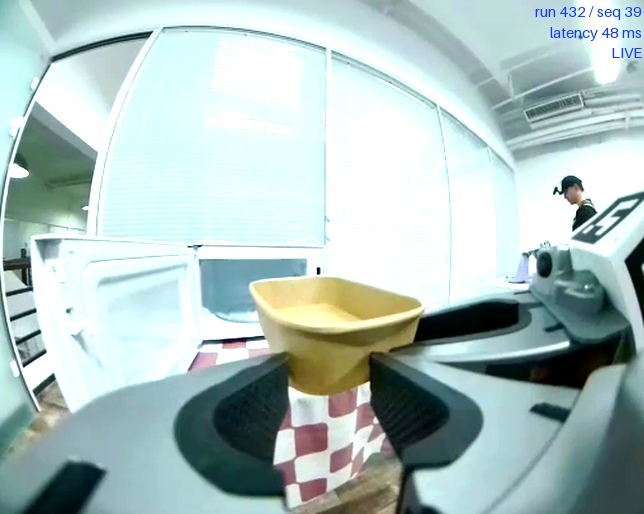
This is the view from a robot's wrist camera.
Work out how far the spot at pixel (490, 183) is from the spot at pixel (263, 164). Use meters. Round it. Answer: 2.5m
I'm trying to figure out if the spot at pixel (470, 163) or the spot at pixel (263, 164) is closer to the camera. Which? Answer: The spot at pixel (263, 164)
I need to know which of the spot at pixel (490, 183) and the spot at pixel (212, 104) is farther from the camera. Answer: The spot at pixel (490, 183)
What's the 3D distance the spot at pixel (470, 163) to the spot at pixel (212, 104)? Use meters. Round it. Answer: 2.2m
